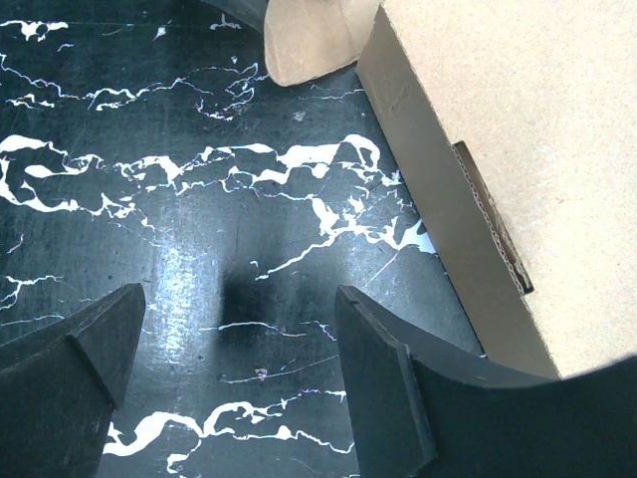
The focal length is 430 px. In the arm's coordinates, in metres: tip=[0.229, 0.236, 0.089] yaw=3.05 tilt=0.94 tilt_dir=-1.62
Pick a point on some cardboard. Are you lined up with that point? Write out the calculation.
Cardboard: at (546, 75)
Where the gripper would land if lowered straight down: (250, 286)
Gap right in the image ≈ 0.111 m
Gap up in the image ≈ 0.077 m
Image right, in the arm's axes = (cos(yaw), sin(yaw)) = (cos(3.05), sin(3.05)) = (-0.996, 0.091)
Image up, in the arm's axes = (-sin(yaw), cos(yaw)) = (-0.091, -0.996)
Move = gap right × image right + gap up × image up = 0.111 × (-0.996, 0.091) + 0.077 × (-0.091, -0.996) = (-0.118, -0.067) m
New position = tip + move = (0.229, 0.236) + (-0.118, -0.067) = (0.111, 0.169) m
Distance to move = √((-0.118)² + (-0.067)²) = 0.136 m
Lined up (within 0.02 m)? 0.136 ≥ 0.02, so no
